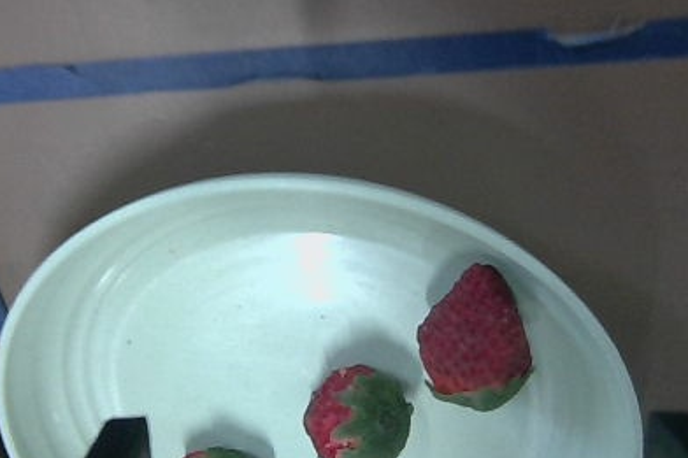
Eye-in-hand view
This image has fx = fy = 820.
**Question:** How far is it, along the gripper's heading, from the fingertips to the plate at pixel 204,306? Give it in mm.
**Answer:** 90 millimeters

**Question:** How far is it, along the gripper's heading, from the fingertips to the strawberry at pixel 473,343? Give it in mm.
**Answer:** 51 millimeters

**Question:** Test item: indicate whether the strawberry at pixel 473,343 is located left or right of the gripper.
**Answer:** right

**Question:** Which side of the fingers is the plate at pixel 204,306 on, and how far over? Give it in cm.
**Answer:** left: 5.3 centimeters

